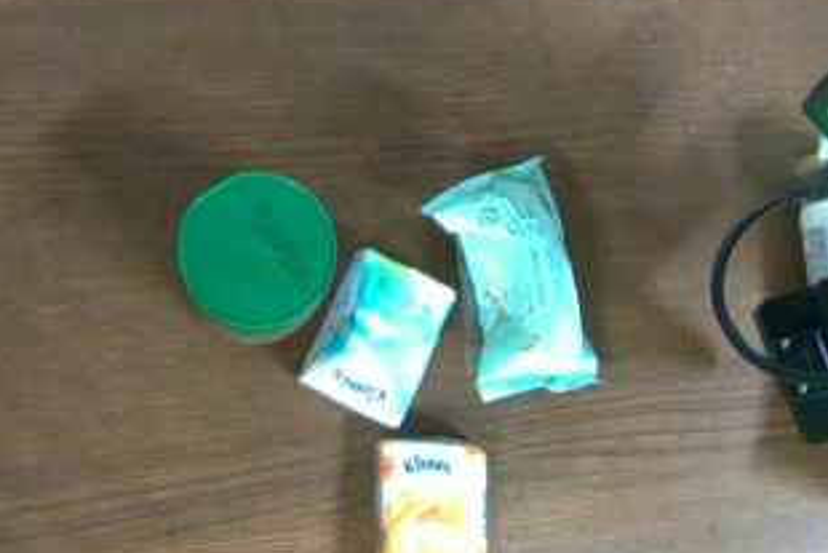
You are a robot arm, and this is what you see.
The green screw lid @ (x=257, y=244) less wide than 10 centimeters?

yes

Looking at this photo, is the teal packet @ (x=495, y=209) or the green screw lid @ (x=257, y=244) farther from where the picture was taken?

the teal packet

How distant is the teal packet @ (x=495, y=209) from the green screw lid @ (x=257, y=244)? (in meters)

approximately 0.124 meters

